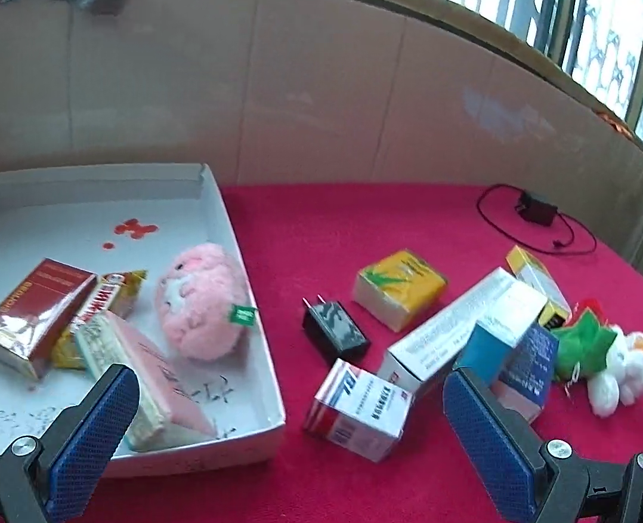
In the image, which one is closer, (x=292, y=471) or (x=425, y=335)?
(x=292, y=471)

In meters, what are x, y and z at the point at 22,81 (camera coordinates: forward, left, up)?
(0.249, 0.300, 0.190)

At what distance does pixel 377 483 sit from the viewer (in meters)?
0.174

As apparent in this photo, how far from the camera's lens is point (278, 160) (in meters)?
0.447

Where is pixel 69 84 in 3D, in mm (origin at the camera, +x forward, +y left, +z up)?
(280, 254, 186)

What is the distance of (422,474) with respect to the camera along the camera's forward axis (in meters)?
0.182

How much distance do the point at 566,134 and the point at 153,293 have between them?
0.907 m

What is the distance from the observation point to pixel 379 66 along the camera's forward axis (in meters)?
0.429

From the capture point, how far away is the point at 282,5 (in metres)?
0.334

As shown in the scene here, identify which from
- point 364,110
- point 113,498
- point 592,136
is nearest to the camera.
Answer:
point 113,498

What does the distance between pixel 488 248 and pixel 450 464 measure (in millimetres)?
314

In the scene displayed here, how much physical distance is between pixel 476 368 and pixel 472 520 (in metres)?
0.092

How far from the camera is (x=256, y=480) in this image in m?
0.162

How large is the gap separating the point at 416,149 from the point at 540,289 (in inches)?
11.90

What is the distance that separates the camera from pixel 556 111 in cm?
63.9

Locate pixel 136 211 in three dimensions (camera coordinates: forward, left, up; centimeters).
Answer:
(33.6, 18.6, 5.2)

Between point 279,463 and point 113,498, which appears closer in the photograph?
point 113,498

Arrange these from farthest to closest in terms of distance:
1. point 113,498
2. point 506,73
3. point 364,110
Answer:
point 506,73, point 364,110, point 113,498

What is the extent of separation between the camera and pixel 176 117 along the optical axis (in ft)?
1.179

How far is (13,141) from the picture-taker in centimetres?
27.6

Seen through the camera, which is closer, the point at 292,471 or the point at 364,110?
the point at 292,471

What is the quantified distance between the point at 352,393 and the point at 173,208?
27.1cm

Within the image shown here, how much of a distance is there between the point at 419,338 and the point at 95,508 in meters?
0.203
